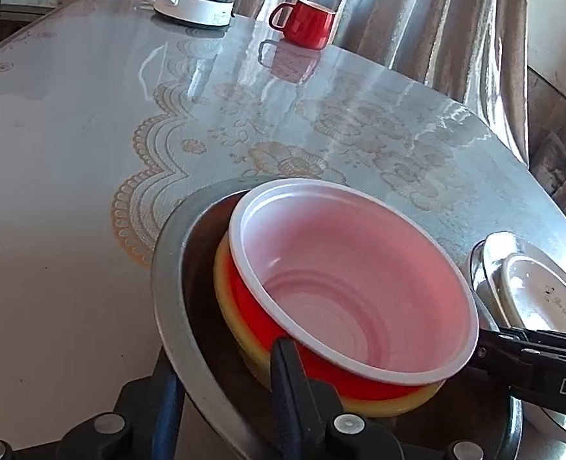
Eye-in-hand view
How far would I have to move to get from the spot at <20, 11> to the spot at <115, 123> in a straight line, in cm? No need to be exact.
Around 183 cm.
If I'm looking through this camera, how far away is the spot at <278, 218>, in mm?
Around 176 mm.
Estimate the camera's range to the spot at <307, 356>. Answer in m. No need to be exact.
Around 0.12 m.
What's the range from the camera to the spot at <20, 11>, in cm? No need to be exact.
Around 139 cm.
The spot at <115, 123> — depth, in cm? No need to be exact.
Around 29 cm.
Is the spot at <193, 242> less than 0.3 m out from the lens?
Yes.
